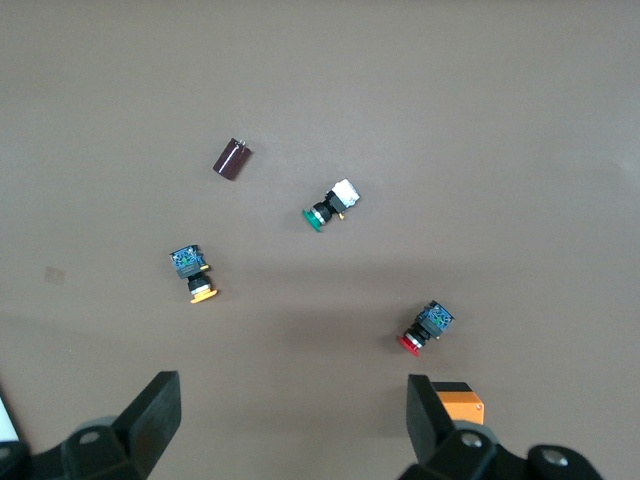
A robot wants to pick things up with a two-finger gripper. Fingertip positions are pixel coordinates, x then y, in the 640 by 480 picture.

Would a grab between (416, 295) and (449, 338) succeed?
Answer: Yes

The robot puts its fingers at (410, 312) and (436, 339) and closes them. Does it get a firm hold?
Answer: Yes

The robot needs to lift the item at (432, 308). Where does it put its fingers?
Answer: [[405, 311], [444, 338]]

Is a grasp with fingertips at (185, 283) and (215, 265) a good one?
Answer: Yes

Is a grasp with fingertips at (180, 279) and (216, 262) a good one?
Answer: Yes

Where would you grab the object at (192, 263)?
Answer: [[182, 243], [206, 300]]

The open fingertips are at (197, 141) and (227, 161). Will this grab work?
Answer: No

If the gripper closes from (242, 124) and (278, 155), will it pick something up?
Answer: No

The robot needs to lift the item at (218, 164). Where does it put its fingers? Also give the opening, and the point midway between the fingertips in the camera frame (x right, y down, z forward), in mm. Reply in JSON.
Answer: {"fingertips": [[219, 150], [248, 170]], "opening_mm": 50, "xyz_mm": [-125, -114, 543]}

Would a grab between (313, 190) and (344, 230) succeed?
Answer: Yes

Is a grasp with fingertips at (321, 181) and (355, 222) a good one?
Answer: Yes

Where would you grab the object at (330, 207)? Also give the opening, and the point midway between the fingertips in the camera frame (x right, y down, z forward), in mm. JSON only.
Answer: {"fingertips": [[319, 190], [345, 223]], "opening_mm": 60, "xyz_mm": [14, -49, 547]}

